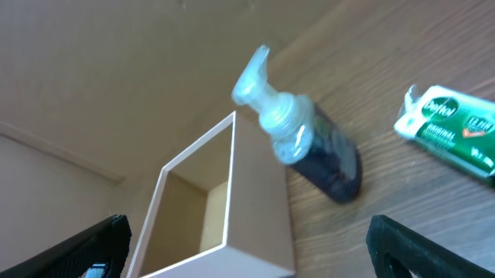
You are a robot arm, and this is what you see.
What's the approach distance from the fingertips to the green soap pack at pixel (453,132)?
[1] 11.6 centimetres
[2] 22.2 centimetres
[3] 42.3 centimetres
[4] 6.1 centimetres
[1]
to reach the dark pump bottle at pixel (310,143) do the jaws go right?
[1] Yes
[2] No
[1]
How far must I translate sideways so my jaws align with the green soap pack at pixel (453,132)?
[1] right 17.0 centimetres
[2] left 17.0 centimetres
[1]
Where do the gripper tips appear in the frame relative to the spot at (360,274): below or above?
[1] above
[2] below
[1]
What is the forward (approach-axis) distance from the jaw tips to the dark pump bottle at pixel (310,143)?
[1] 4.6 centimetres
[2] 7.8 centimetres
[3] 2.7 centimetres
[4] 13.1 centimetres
[4]
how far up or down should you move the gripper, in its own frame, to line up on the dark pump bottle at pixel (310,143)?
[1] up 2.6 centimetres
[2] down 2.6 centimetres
[2]
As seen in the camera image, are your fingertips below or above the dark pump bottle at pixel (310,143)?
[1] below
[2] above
[1]
